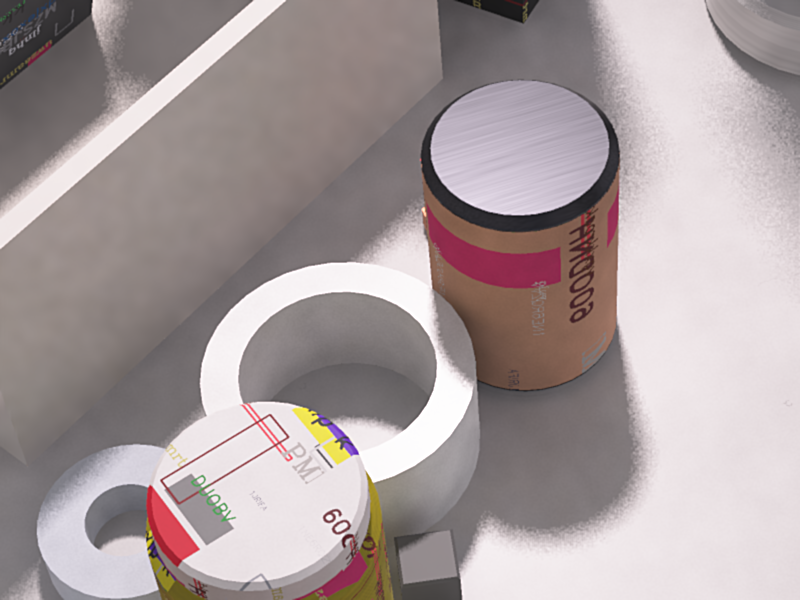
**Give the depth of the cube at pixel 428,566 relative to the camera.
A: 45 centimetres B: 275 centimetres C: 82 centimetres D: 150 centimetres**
C

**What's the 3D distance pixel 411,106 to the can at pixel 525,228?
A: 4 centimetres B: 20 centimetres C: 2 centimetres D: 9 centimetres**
B

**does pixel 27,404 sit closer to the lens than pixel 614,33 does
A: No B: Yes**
B

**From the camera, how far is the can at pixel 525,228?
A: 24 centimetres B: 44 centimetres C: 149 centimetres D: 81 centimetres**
D

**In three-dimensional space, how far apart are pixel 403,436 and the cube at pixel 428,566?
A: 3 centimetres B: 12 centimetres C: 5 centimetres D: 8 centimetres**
C

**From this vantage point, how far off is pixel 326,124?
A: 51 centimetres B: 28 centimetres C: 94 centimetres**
C

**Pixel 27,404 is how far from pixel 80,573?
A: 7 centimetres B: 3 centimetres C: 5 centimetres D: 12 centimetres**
A

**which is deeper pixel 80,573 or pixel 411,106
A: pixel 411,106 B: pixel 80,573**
A

